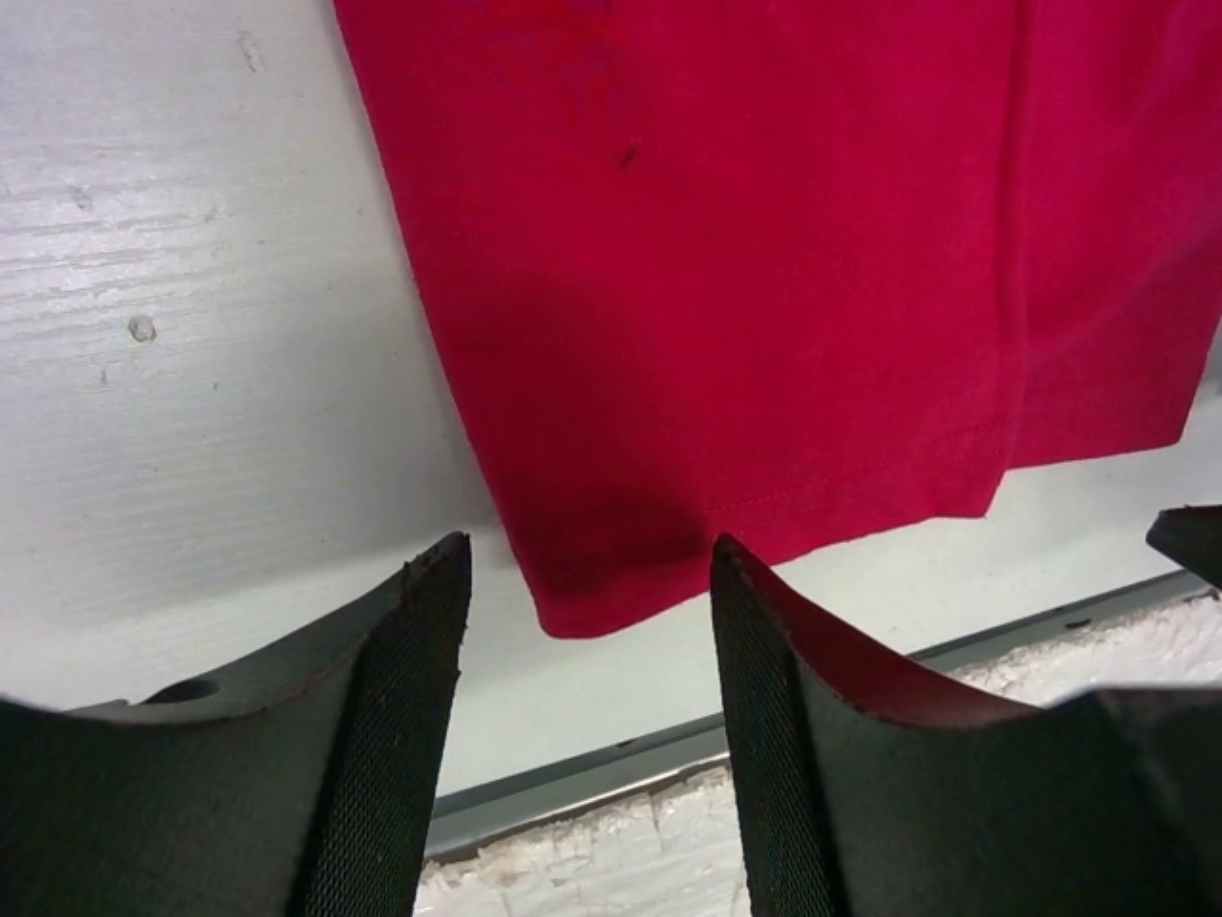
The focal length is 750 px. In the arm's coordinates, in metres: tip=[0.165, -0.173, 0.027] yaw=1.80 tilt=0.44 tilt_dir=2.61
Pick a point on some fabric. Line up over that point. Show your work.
Fabric: at (778, 272)
Going straight down, the gripper lands at: (560, 537)
Gap right in the picture ≈ 0.048 m
Gap up in the picture ≈ 0.055 m
Picture right, in the arm's axes = (cos(yaw), sin(yaw)) = (cos(1.80), sin(1.80)) = (-0.227, 0.974)
Picture up, in the arm's axes = (-sin(yaw), cos(yaw)) = (-0.974, -0.227)
Move = gap right × picture right + gap up × picture up = 0.048 × (-0.227, 0.974) + 0.055 × (-0.974, -0.227) = (-0.064, 0.034) m
New position = tip + move = (0.165, -0.173) + (-0.064, 0.034) = (0.101, -0.139) m
Length of the move = √((-0.064)² + 0.034²) = 0.072 m
Already lined up (within 0.02 m)? 0.072 ≥ 0.02, so no
